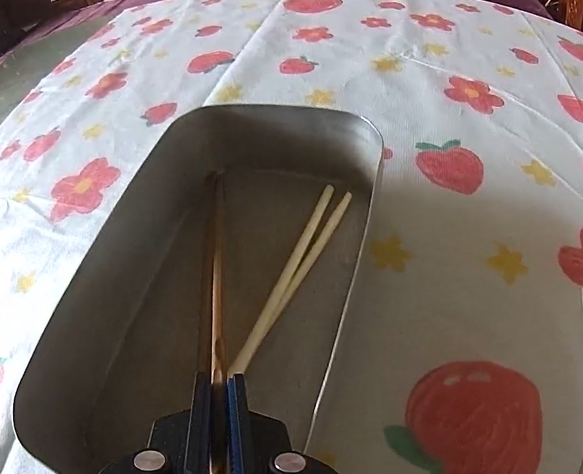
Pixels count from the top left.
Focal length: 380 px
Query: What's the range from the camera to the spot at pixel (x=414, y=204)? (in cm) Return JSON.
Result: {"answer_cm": 22.9}
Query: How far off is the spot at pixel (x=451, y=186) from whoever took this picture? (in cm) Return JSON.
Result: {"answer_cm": 23.4}
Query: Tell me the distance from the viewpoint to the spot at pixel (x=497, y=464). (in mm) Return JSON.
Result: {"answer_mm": 136}
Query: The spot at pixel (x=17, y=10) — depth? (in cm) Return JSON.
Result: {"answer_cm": 125.8}
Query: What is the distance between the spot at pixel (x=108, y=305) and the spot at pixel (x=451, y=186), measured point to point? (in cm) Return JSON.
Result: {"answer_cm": 21.7}
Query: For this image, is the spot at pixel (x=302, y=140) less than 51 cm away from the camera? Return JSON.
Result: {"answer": true}
